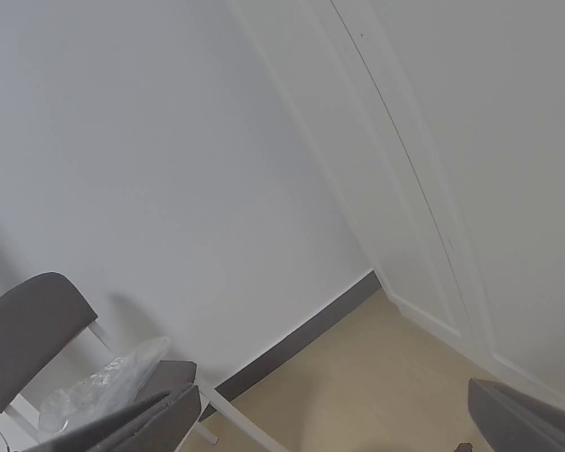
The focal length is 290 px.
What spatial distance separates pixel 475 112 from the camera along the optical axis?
26.1 centimetres

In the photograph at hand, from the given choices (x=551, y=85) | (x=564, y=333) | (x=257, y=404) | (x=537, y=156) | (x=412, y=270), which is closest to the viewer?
(x=551, y=85)

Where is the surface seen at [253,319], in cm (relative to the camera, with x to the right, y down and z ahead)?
(-11.0, 33.5, 103.0)

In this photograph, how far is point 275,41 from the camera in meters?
0.58

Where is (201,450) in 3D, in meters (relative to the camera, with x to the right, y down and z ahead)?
(-0.323, 0.803, 0.884)

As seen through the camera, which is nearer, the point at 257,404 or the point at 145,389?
the point at 145,389

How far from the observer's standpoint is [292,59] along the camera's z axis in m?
0.56

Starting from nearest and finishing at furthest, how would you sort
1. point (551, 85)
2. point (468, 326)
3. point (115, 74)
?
point (551, 85)
point (468, 326)
point (115, 74)

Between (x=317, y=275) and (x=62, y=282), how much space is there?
0.83 metres

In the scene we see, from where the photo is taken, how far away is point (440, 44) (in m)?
0.25

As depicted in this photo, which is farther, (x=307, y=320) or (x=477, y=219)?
(x=307, y=320)

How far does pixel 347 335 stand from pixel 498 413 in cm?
104.0

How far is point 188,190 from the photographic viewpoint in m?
0.92

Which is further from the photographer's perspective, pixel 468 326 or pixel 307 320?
pixel 307 320

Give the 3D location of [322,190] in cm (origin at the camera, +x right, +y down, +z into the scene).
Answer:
(14.2, -12.8, 102.6)

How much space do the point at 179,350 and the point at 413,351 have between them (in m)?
0.80

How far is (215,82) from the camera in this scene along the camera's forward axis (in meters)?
0.89

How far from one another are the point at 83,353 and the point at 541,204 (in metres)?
1.27

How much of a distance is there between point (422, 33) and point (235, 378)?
116.1cm

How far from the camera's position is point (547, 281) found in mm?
272

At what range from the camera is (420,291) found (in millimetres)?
651

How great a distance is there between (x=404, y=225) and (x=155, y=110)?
79.8cm

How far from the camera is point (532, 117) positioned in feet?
0.66
